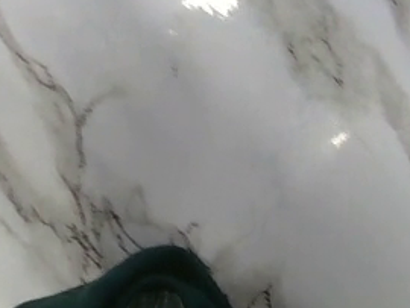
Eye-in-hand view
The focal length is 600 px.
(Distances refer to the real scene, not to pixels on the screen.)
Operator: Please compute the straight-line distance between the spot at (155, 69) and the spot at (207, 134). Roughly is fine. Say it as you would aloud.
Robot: Two centimetres
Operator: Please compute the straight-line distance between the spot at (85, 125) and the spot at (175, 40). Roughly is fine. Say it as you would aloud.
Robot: Four centimetres
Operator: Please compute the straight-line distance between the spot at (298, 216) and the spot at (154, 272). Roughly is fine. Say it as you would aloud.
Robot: Four centimetres
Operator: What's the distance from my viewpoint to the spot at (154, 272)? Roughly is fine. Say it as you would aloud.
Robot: Fifteen centimetres
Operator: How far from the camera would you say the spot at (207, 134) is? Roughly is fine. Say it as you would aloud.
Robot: Fourteen centimetres
